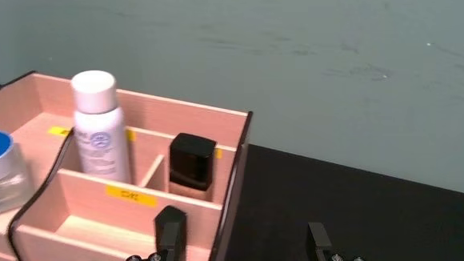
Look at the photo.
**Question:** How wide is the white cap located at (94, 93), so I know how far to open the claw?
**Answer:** It's about 0.033 metres across.

